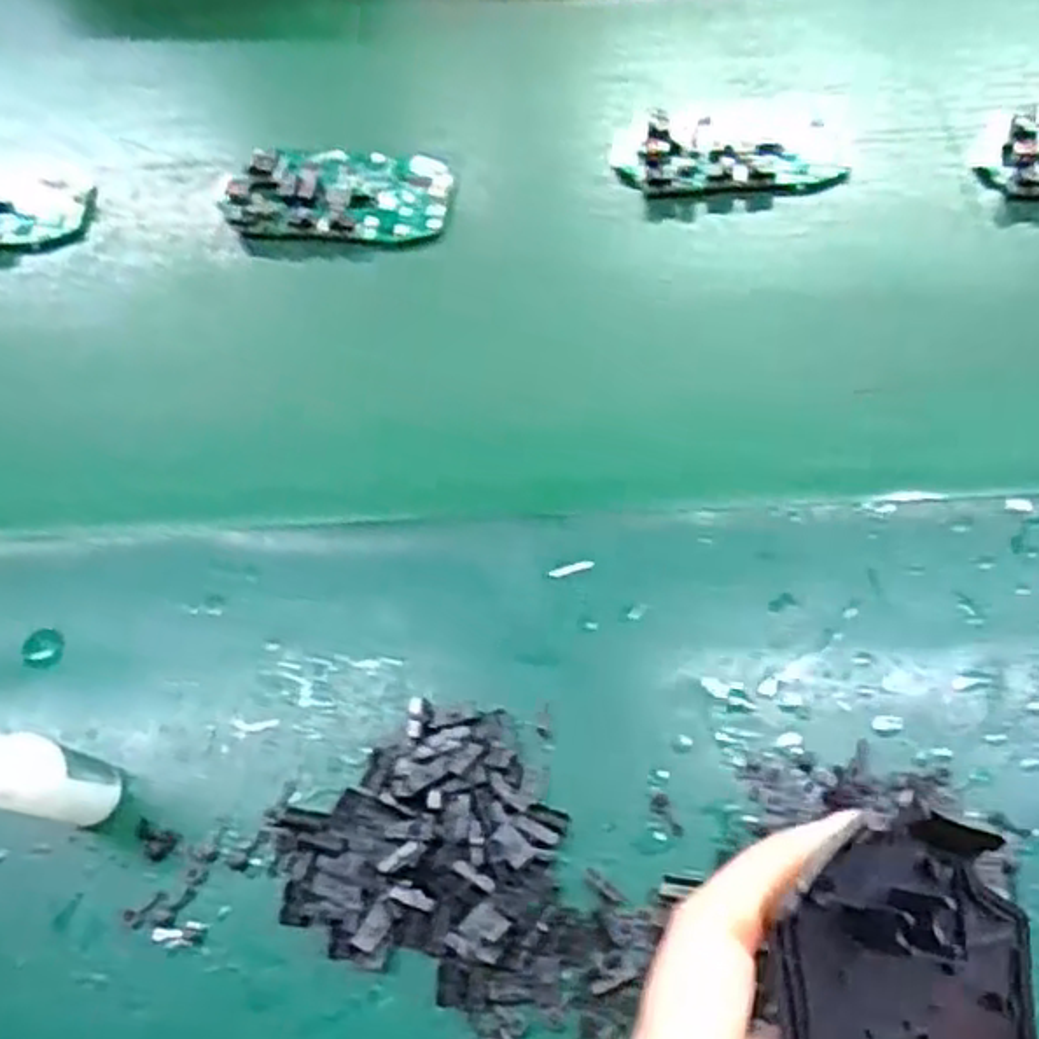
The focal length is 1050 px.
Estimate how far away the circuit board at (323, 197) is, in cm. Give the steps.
Edges: (223, 191), (452, 203)
True span ≈ 9.6 cm
Span in the image = √((452 - 223)² + (203 - 191)²) = 229 px
Depth = focal length · true span / span in the image = 1050 · 9.6 / 229 = 44.0 cm
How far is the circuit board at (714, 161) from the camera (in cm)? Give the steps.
Edges: (609, 167), (849, 167)
True span ≈ 10.1 cm
Span in the image = 849 - 609 = 240 px
Depth = focal length · true span / span in the image = 1050 · 10.1 / 240 = 44.2 cm
